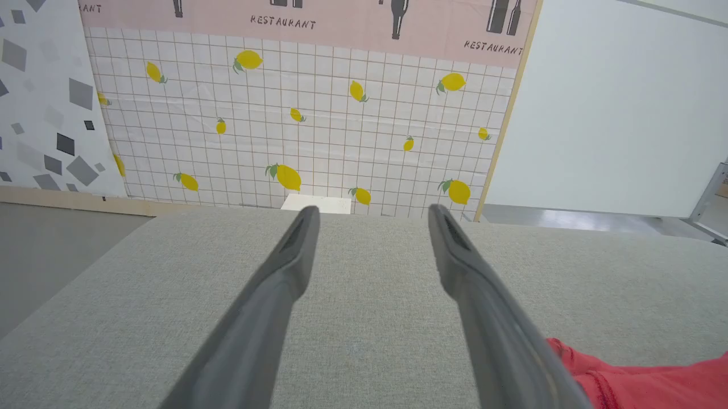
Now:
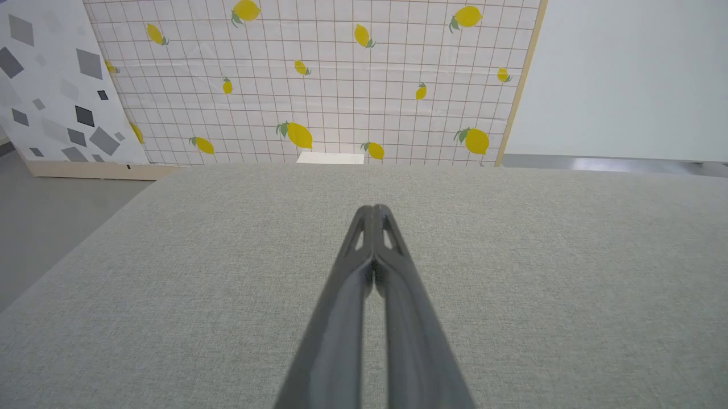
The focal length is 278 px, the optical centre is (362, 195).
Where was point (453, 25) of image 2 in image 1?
[439, 88]
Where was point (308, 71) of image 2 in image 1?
[303, 119]
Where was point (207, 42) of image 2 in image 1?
[206, 84]
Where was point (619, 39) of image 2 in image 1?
[583, 107]
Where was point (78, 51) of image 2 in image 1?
[71, 81]
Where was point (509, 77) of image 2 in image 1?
[489, 136]
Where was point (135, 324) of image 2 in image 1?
[133, 391]
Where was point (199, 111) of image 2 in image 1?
[189, 148]
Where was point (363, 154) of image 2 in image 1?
[350, 199]
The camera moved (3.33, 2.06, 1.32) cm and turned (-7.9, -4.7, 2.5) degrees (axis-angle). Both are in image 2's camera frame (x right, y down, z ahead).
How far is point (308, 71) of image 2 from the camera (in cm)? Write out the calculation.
Match in image 1: (303, 119)
Lens distortion: small
With the camera's turn undone = (303, 119) rotated by (7.9, 4.7, -2.5) degrees = (320, 80)
Parallax in x = 320 − 308 = 12 px
Pixels from centre = 320 − 362 = -42 px
Depth = (focal length × move right − pixels from centre × move ahead) ÷ parallax = (278 × 3.33 − (-42) × 1.32) ÷ 12 = (925.74 − (-55.44)) ÷ 12 = 981.18 ÷ 12 = 81.8 cm
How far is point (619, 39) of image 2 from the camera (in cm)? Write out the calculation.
Match in image 1: (583, 107)
Lens distortion: too large to triangulate
Depth by eye ≈ 89.4 cm
